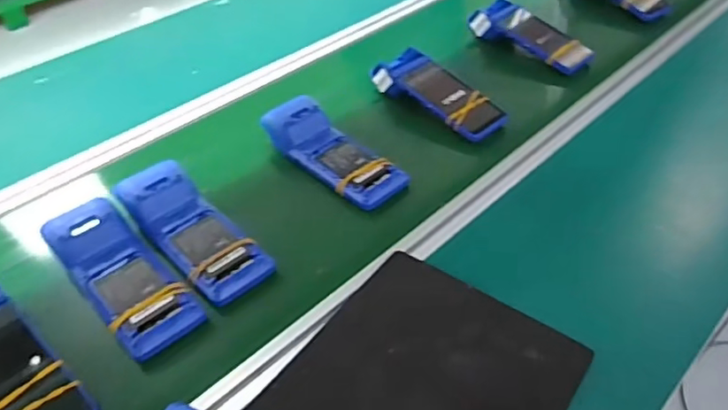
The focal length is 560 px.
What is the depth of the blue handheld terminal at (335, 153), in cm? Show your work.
Opposite edges: (272, 109), (389, 201)
Real size ≈ 20.1 cm
Size in the image = √((389 − 272)² + (201 − 109)²) = 149 px
Depth = focal length × real size ÷ size in the image = 560 × 20.1 ÷ 149 = 75.5 cm
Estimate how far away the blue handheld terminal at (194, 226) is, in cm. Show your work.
Opposite edges: (137, 174), (251, 291)
Real size ≈ 19.2 cm
Size in the image = √((251 − 137)² + (291 − 174)²) = 163 px
Depth = focal length × real size ÷ size in the image = 560 × 19.2 ÷ 163 = 66.0 cm
